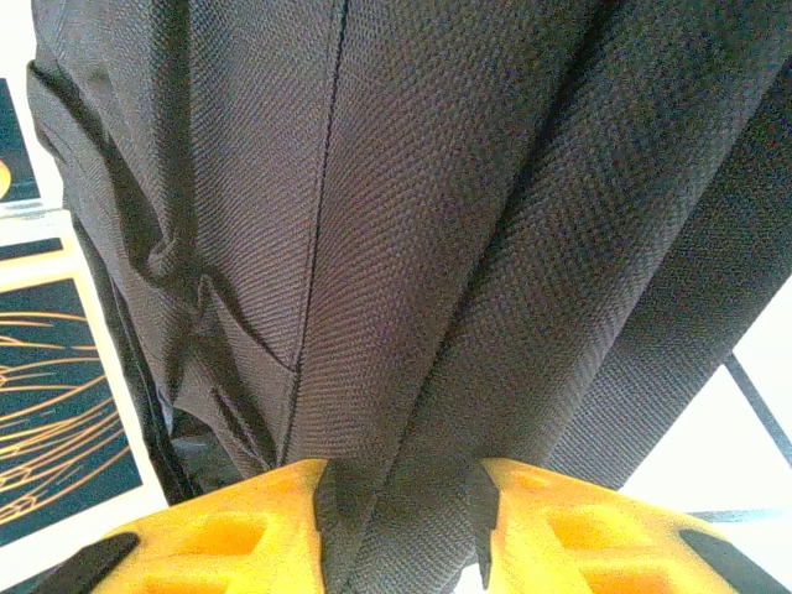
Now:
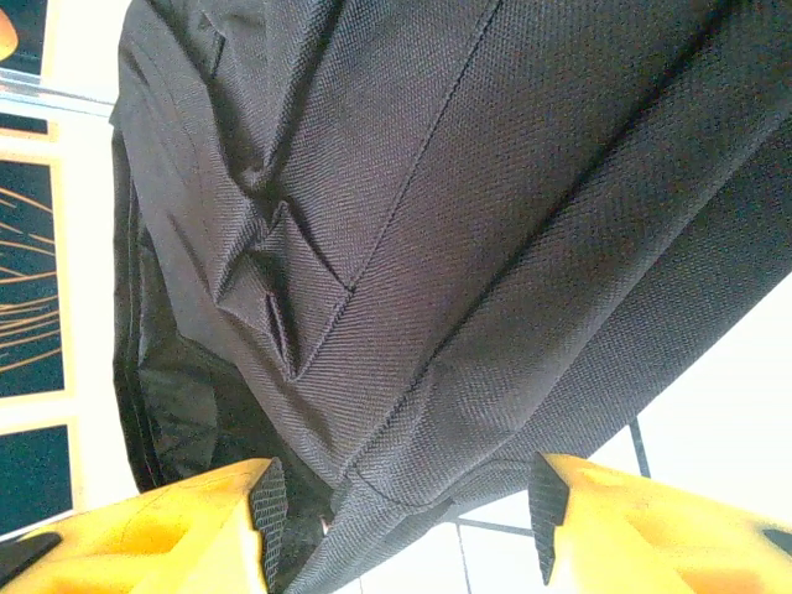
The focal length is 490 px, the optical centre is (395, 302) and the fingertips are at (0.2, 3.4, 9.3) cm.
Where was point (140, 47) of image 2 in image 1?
[48, 126]
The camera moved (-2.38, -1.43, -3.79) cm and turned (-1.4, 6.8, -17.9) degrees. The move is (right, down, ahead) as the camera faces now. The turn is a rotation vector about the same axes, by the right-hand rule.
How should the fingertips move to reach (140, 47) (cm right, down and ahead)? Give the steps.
In image 1: (48, 126)
Lens distortion: small
With the camera's turn undone = (48, 126) rotated by (1.4, -6.8, 17.9) degrees = (32, -23)
Parallax in x = 32 - 140 = -108 px
Pixels from centre = 32 - 395 = -363 px
Depth = (focal length * move right - pixels from centre * move ahead) / parallax = (490 * (-2.38) - (-363) * (-3.79)) / (-108) = (-1166.2 - 1375.77) / (-108) = -2541.97 / (-108) = 23.5 cm
Right of the camera ~ -12.3 cm
Down from the camera ~ -12.3 cm
From the fingertips = (right, down, depth) - fingertips = (-12.3, -12.3, 23.5) - (0.2, 3.4, 9.3) = (-12.5, -15.7, 14.2) cm
Between the fingers? no
